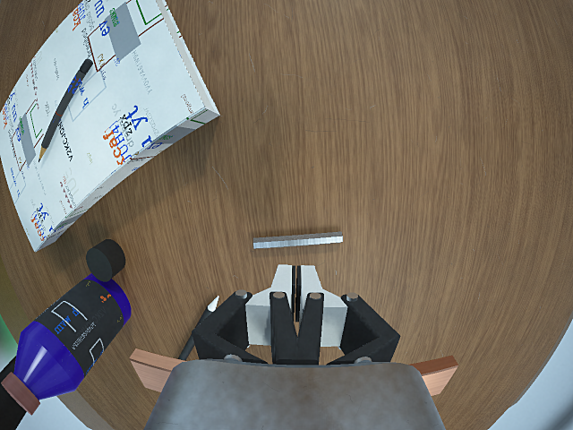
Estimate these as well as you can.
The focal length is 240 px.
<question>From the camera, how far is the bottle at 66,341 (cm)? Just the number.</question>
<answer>10.3</answer>
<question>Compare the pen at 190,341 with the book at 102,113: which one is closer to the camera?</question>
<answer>book</answer>
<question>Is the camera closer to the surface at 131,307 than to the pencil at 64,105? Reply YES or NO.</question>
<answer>NO.</answer>
